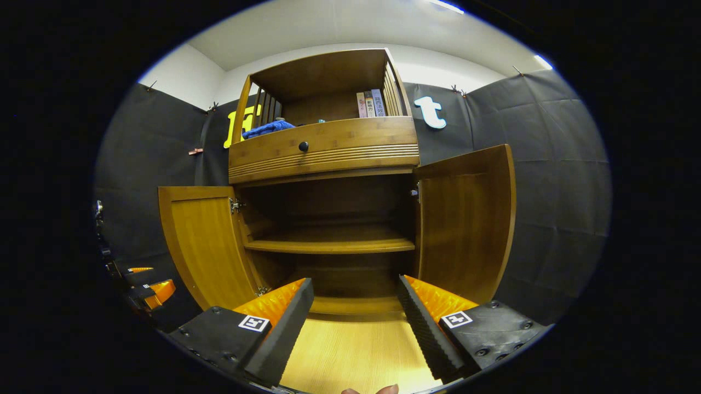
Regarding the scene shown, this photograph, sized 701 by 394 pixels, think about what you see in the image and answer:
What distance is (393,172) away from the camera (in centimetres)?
42.6

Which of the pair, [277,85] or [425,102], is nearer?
[277,85]

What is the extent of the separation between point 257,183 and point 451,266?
53.2cm

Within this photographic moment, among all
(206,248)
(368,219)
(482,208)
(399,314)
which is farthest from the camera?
(368,219)

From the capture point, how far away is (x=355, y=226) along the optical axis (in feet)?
2.502

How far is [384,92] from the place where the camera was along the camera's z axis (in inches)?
26.02

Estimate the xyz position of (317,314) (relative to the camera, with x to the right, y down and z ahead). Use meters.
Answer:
(-0.141, 0.529, 0.567)

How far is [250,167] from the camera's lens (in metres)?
0.437

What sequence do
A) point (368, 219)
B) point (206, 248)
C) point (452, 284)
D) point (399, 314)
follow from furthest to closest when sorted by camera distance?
point (368, 219) → point (399, 314) → point (206, 248) → point (452, 284)

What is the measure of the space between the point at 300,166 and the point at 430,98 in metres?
1.116

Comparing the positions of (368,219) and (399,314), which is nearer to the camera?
(399,314)

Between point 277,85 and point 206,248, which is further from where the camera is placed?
point 277,85

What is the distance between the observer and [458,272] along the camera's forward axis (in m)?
0.233

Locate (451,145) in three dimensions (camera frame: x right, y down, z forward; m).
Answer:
(0.652, -0.415, 0.956)

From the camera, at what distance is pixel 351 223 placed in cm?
83.0

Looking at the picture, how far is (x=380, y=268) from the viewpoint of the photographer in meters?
0.840

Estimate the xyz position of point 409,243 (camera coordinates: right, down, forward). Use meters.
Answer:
(0.165, 0.137, 0.464)

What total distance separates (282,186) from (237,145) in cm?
43.7

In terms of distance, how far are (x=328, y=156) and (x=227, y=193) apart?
33.3cm

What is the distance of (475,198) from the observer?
0.197 m

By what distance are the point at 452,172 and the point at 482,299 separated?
22.6cm

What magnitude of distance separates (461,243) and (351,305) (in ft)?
1.685

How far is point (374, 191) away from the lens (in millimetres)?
850
